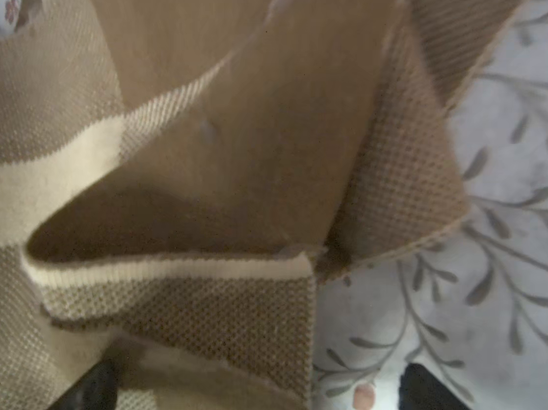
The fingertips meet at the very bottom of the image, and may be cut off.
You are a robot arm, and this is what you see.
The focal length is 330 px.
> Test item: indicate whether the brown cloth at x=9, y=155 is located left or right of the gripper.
left
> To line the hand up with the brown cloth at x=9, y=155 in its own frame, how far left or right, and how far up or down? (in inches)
3.8 to the left, then 1.8 up
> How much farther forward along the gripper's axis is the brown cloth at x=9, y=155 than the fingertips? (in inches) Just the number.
2.2
